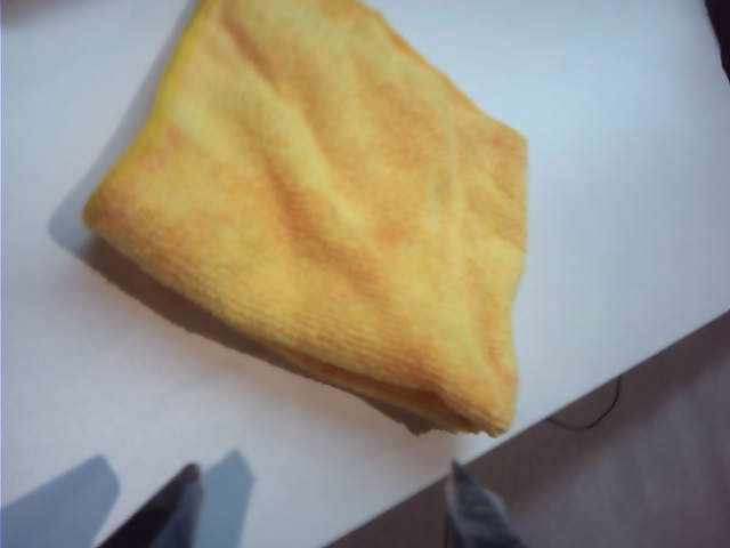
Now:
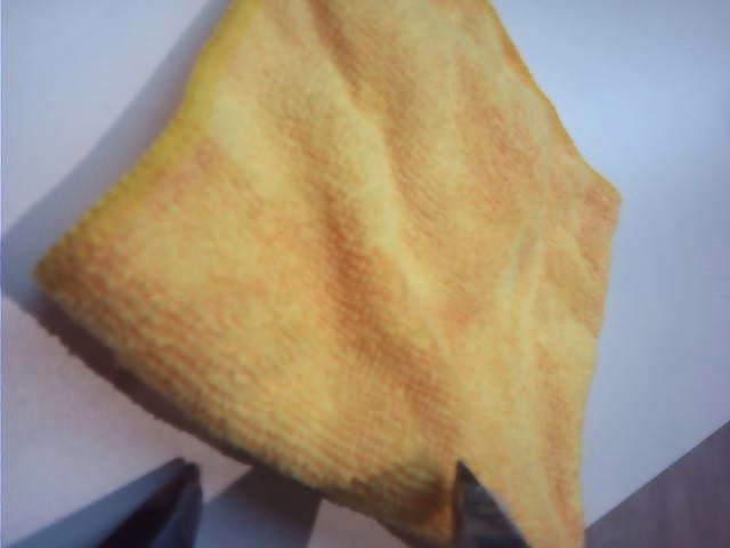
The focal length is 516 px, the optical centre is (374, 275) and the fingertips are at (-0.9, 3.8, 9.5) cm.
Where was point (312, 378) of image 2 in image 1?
[276, 274]
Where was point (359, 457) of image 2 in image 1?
[320, 324]
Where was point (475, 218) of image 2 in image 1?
[389, 165]
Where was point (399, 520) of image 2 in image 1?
[356, 362]
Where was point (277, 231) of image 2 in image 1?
[235, 183]
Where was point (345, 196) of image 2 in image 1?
[279, 155]
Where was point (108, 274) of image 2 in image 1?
[126, 205]
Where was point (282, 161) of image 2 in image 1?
[230, 138]
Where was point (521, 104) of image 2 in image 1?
[413, 78]
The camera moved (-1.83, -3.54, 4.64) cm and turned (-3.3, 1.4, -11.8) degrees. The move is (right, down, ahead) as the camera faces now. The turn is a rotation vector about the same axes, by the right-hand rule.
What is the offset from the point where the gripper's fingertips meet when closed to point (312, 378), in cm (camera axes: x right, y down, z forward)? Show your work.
In image 1: (276, 274)
Lens distortion: small
Without the rotation = (276, 274) rotated by (3.3, -1.4, 11.8) degrees = (268, 223)
Parallax in y = 223 - 378 = -155 px
Pixels from centre = 223 - 275 = -52 px
Depth = (focal length * move down - pixels from centre * move ahead) / parallax = (516 * (-3.54) - (-52) * 4.64) / (-155) = (-1826.64 - (-241.28)) / (-155) = -1585.36 / (-155) = 10.2 cm
Right of the camera = (x - centre x) * depth / focal length = (312 - 374) * 10.2 / 516 = -1.2 cm
Down from the camera = (y - centre y) * depth / focal length = (378 - 275) * 10.2 / 516 = 2.0 cm
Offset = (right, down, depth) - fingertips = (-1.2, 2.0, 10.2) - (-0.9, 3.8, 9.5) = (-0.3, -1.8, 0.7) cm
Would closing now pinch that exact spot? no
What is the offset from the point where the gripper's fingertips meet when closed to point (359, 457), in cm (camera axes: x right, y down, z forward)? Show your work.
In image 1: (320, 324)
Lens distortion: small
Without the rotation = (320, 324) rotated by (3.3, -1.4, 11.8) degrees = (302, 281)
Parallax in y = 281 - 457 = -176 px
Pixels from centre = 281 - 275 = 6 px
Depth = (focal length * move down - pixels from centre * move ahead) / parallax = (516 * (-3.54) - 6 * 4.64) / (-176) = (-1826.64 - 27.84) / (-176) = -1854.48 / (-176) = 10.5 cm
Right of the camera = (x - centre x) * depth / focal length = (359 - 374) * 10.5 / 516 = -0.3 cm
Down from the camera = (y - centre y) * depth / focal length = (457 - 275) * 10.5 / 516 = 3.7 cm
Offset = (right, down, depth) - fingertips = (-0.3, 3.7, 10.5) - (-0.9, 3.8, 9.5) = (0.6, -0.1, 1.0) cm
Would closing now pinch that exact spot? maybe
